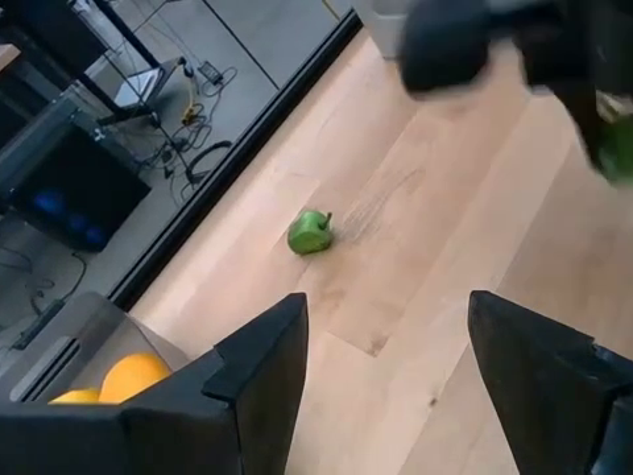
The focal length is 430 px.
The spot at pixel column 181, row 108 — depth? approx. 114.9 inches
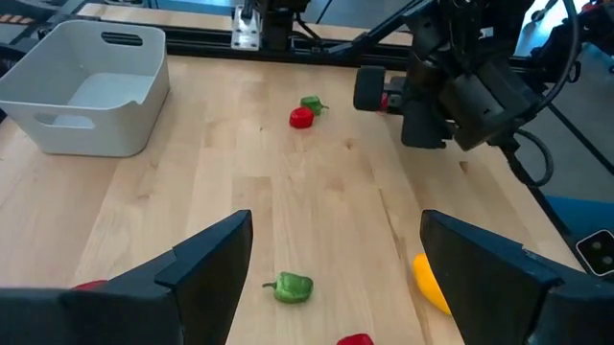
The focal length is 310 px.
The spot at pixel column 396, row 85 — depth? approx. 16.7 inches
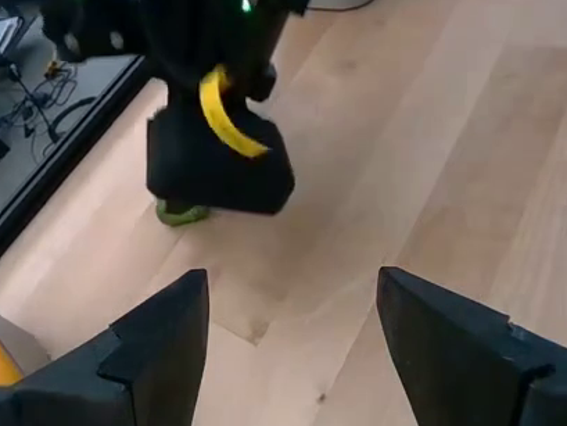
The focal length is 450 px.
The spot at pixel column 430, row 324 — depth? approx. 3.3 inches
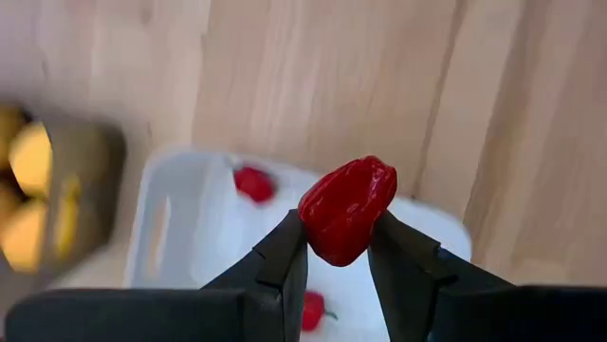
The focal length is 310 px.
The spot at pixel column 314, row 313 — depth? approx. 10.2 inches
